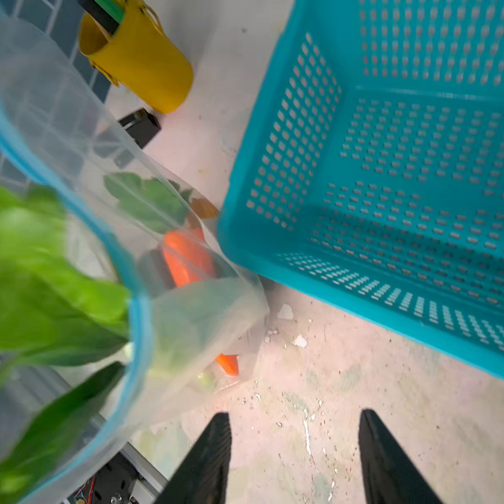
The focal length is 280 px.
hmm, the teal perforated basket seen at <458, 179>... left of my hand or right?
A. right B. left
A.
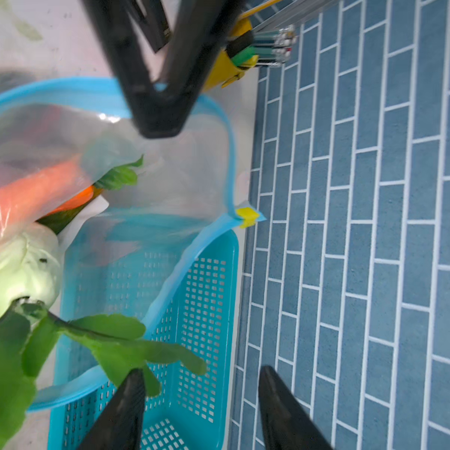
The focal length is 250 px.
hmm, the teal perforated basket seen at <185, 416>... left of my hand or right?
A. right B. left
B.
